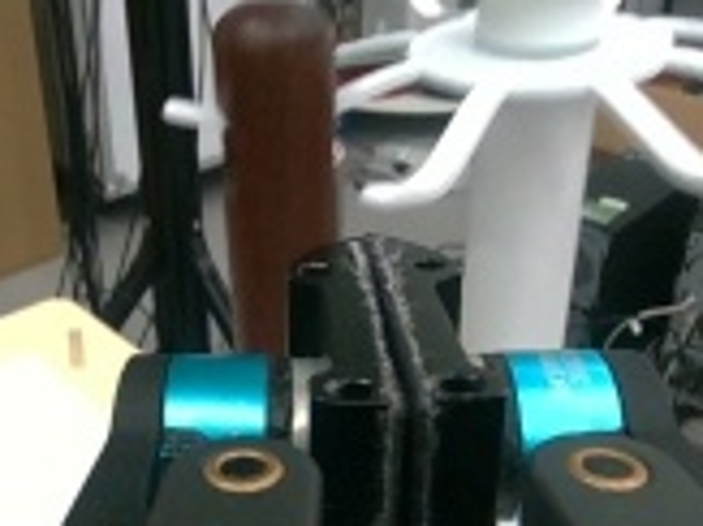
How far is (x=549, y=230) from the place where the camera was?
16.0cm

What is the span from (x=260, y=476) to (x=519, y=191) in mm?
98

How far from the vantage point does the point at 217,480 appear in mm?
67

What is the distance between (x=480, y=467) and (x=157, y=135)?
5.208 ft

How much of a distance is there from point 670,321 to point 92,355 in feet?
4.293

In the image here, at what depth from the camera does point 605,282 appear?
177.3cm

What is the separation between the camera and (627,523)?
0.065 m

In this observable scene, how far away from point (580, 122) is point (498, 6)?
0.023m

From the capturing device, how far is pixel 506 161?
155 millimetres

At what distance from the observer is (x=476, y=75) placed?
0.148 meters

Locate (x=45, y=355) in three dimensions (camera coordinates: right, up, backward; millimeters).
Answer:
(-281, -85, -834)

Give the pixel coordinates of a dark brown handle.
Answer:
[278, 144]

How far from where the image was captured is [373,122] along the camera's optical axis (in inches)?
127.54

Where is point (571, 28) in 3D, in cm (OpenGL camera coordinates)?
(3.3, 3.6, -14.6)

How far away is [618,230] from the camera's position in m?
1.739
